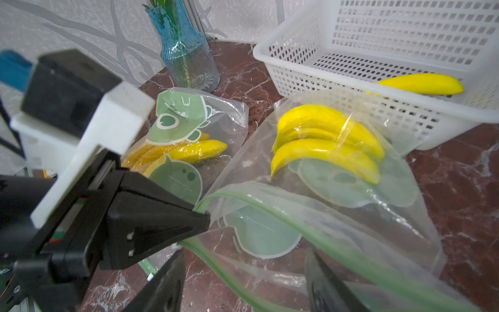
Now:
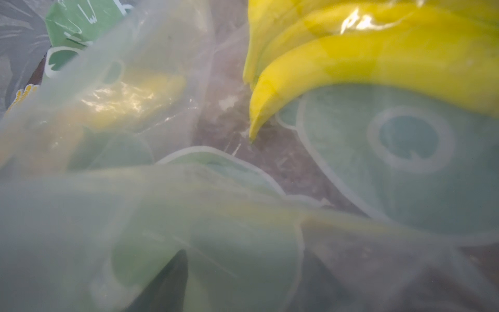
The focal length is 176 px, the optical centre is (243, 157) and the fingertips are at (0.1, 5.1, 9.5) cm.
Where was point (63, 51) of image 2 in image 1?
[167, 116]
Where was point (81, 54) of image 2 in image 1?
[177, 120]
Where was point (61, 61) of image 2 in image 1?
[166, 121]
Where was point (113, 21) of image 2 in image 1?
[197, 108]
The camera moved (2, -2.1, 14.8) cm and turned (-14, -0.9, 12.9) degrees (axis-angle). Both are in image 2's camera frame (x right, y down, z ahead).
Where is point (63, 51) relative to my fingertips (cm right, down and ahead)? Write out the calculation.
Match in image 1: (167, 116)
Lens distortion: small
With the camera's turn undone = (167, 116) rotated by (14, 0.9, -12.9) degrees = (152, 88)
Disparity in x = 152 - 63 = 89 px
Pixels from centre = 152 - 243 = -91 px
Depth = (focal length * move right - pixels from centre * move ahead) / disparity = (176 * 2 - (-91) * 14.8) / 89 = (352 - (-1346.8)) / 89 = 1698.8 / 89 = 19.1 cm
Right of the camera ~ -19.7 cm
Down from the camera ~ -10.7 cm
From the fingertips = (right, down, depth) - fingertips = (-19.7, -10.7, 19.1) - (0.1, 5.1, 9.5) = (-19.8, -15.8, 9.6) cm
If I closed now, would that point be between the fingertips? no
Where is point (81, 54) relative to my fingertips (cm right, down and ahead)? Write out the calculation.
Match in image 1: (177, 120)
Lens distortion: small
With the camera's turn undone = (177, 120) rotated by (14, 0.9, -12.9) degrees = (163, 90)
Disparity in x = 163 - 81 = 82 px
Pixels from centre = 163 - 243 = -80 px
Depth = (focal length * move right - pixels from centre * move ahead) / disparity = (176 * 2 - (-80) * 14.8) / 82 = (352 - (-1184)) / 82 = 1536 / 82 = 18.7 cm
Right of the camera ~ -17.3 cm
Down from the camera ~ -10.2 cm
From the fingertips = (right, down, depth) - fingertips = (-17.3, -10.2, 18.7) - (0.1, 5.1, 9.5) = (-17.4, -15.3, 9.2) cm
If I closed now, would that point be between the fingertips? no
